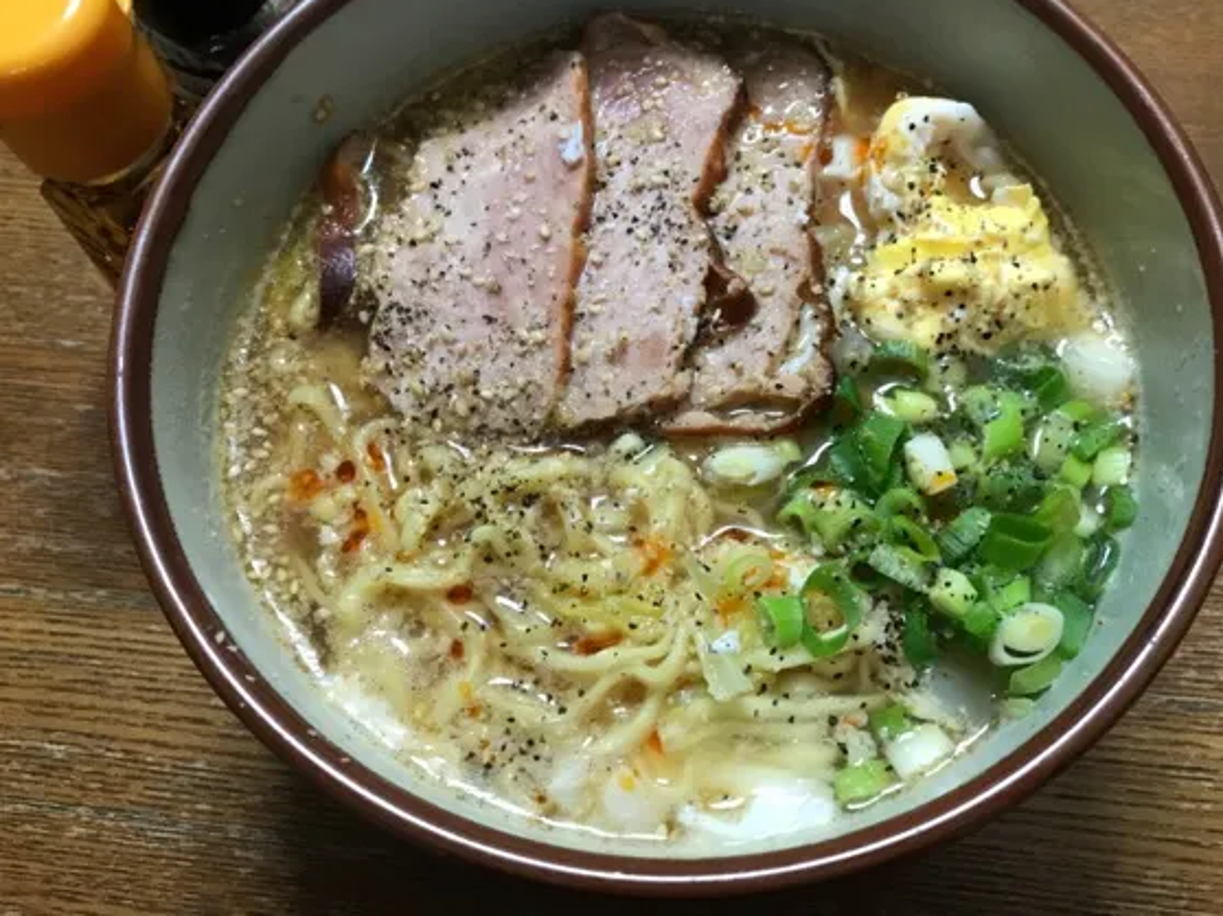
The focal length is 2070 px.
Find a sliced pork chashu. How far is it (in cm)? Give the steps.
Pixel: (645, 220)
Opposite edges: (623, 417), (663, 31)
Span in the image = √((663 − 623)² + (417 − 31)²) = 388 px
Physical span ≈ 6.9 cm
Depth = focal length × physical span ÷ span in the image = 2070 × 6.9 ÷ 388 = 36.8 cm
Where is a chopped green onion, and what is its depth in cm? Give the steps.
Pixel: (842, 603)
Opposite edges: (823, 656), (840, 564)
Span in the image = √((840 − 823)² + (656 − 564)²) = 94 px
Physical span ≈ 1.5 cm
Depth = focal length × physical span ÷ span in the image = 2070 × 1.5 ÷ 94 = 33.0 cm
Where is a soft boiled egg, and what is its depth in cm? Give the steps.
Pixel: (956, 239)
Opposite edges: (890, 108), (1011, 342)
Span in the image = √((1011 − 890)² + (342 − 108)²) = 263 px
Physical span ≈ 4.6 cm
Depth = focal length × physical span ÷ span in the image = 2070 × 4.6 ÷ 263 = 36.2 cm
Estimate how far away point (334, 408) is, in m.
0.36
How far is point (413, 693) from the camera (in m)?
0.34
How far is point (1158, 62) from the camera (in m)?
0.39
